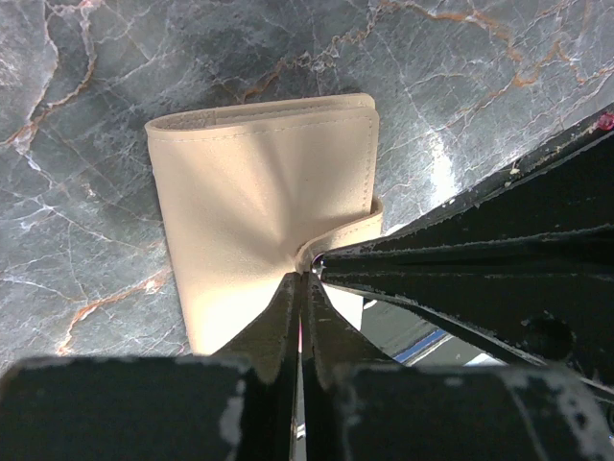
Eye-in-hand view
The estimated depth of pixel (106, 101) from the camera is 11.9 cm.
The estimated depth of pixel (18, 42) from the camera is 10.4 cm.
The estimated depth of pixel (163, 70) from the camera is 12.1 cm.
